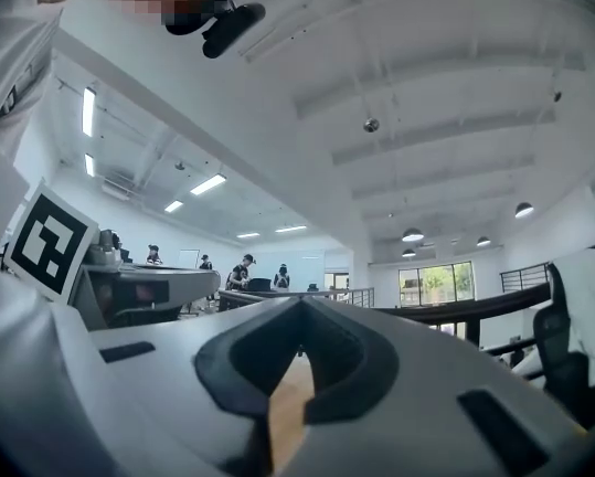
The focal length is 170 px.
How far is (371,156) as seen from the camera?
2.92m

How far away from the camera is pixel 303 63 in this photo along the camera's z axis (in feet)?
4.66

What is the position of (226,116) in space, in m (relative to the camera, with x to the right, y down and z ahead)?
(-0.673, -1.118, 1.233)

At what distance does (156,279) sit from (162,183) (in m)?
5.88

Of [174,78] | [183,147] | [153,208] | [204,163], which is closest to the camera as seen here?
[174,78]

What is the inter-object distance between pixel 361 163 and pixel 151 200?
20.768ft

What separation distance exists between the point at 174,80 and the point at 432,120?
3572mm

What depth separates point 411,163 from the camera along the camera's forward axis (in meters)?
2.93

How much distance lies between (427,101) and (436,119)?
47.8cm

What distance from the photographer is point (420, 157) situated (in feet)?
8.88

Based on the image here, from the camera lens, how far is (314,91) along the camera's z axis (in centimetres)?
183.2

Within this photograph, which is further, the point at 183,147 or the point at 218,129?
the point at 183,147

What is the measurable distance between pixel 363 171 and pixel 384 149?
0.80 meters

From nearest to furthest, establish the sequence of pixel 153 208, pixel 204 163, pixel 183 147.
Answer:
pixel 183 147, pixel 204 163, pixel 153 208

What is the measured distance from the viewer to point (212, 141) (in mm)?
1195

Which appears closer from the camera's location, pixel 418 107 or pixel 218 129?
pixel 218 129

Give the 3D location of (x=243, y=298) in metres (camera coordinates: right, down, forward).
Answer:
(-0.376, 0.427, 1.127)

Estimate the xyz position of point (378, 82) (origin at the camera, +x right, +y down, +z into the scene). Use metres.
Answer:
(1.100, -2.063, 1.514)

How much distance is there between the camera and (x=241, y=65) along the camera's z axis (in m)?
1.24

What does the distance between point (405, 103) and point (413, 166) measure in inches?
63.36

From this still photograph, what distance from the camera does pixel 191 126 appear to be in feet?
3.34

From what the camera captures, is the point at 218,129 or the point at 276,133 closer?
the point at 218,129

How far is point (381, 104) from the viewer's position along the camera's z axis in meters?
1.85
